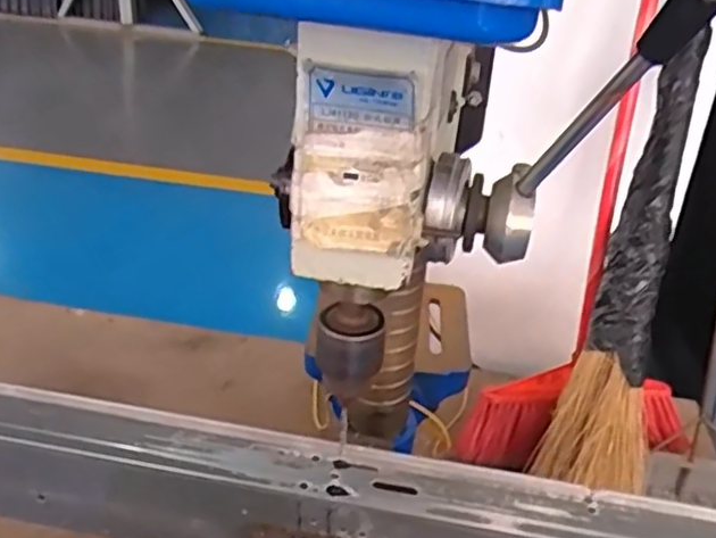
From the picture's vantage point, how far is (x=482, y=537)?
0.58 metres

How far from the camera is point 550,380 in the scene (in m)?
1.07

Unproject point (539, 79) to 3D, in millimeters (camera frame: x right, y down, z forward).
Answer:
(301, -315, 1141)

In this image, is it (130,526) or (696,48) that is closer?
(130,526)

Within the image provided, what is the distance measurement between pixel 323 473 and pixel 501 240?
0.28 m

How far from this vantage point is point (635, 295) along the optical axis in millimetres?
919

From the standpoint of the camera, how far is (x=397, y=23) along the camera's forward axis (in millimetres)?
321

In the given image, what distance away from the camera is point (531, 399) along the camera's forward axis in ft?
3.48

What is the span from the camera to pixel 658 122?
0.95 m

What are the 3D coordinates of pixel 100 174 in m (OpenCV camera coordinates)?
(-0.890, -0.329, 2.449)

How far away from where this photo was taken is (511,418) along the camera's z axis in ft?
3.49

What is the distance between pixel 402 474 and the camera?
614mm

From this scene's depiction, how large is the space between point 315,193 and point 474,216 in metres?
0.12

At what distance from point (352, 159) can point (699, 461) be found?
33.84 inches

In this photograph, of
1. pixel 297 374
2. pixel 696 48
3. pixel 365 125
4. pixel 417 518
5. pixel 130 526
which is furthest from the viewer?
pixel 297 374

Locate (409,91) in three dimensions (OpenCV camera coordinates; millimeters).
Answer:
(29, -100, 389)

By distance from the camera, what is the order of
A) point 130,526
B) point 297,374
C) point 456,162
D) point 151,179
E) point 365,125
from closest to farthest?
point 365,125, point 456,162, point 130,526, point 297,374, point 151,179

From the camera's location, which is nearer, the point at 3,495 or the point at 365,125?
the point at 365,125

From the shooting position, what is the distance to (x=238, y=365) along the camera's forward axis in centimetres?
126.4

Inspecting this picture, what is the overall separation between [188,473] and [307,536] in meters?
0.11

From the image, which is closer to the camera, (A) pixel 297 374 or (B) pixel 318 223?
(B) pixel 318 223

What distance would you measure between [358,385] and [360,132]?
0.20m
